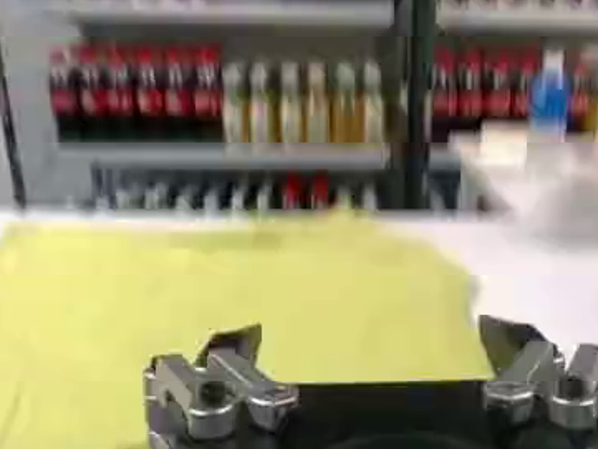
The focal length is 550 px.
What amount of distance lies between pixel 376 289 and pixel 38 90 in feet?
4.422

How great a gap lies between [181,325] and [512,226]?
0.261 m

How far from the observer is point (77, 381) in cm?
29.6

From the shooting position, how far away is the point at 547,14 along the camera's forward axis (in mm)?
1124

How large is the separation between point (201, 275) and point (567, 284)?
0.803 ft

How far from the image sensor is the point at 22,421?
0.276 metres

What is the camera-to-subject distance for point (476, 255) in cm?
38.5

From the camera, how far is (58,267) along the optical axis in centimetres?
40.1

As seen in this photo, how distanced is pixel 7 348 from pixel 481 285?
28.5 cm

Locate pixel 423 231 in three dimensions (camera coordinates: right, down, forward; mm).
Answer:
(97, 5, 421)

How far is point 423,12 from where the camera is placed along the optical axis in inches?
46.26

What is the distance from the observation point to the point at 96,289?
0.374 metres

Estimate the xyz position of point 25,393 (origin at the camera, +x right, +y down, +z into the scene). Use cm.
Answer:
(-13.7, 8.5, 29.3)

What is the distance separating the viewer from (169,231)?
43.8cm

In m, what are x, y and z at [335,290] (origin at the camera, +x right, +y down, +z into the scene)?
(0.024, 0.043, 0.355)

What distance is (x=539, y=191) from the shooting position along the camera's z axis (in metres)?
0.477

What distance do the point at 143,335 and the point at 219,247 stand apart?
4.02 inches
